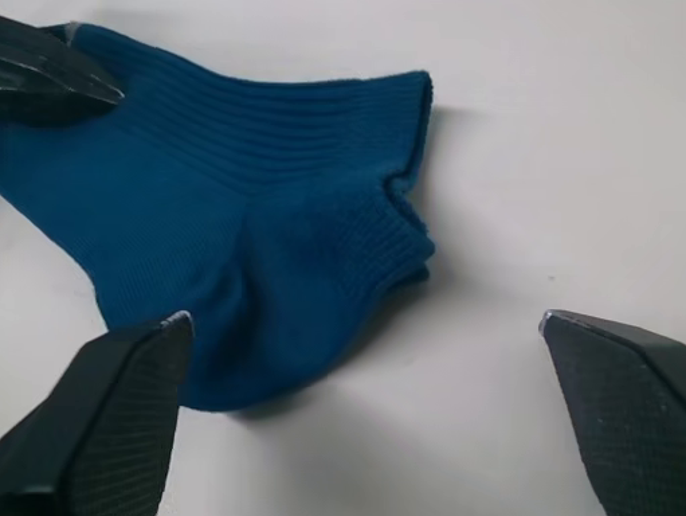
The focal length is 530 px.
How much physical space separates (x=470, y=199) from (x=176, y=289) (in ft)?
0.26

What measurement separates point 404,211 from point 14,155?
157 mm

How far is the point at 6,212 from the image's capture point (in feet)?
0.66

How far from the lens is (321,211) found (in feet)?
0.41

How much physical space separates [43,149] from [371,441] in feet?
0.53

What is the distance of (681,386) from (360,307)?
63 millimetres

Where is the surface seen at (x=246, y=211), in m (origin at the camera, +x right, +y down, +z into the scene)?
(-0.027, -0.013, 0.145)

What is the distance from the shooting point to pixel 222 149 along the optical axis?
0.16 metres

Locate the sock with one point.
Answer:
(232, 208)

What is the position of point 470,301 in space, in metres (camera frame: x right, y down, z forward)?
(0.029, 0.010, 0.122)

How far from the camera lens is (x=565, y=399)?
0.309 ft

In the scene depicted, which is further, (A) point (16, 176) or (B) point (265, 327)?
(A) point (16, 176)

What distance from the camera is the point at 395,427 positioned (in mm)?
112

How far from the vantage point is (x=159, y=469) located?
0.08m

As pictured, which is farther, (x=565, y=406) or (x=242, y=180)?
(x=242, y=180)

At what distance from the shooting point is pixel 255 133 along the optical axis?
15.9 centimetres

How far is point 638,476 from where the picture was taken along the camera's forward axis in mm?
72
